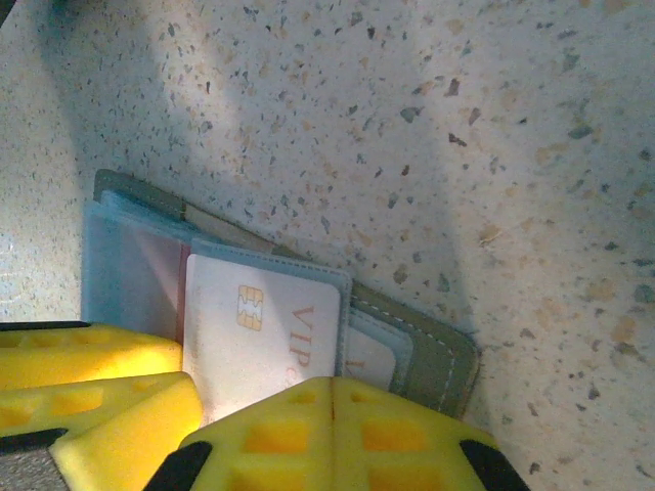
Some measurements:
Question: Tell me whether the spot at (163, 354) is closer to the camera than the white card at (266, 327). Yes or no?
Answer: no

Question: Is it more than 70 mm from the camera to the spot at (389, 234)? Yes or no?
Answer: yes

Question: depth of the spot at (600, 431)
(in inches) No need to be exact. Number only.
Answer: 3

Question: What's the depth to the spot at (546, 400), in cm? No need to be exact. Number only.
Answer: 7

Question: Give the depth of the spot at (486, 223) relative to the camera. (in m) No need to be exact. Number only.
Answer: 0.08

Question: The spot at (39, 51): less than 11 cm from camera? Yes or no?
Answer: no

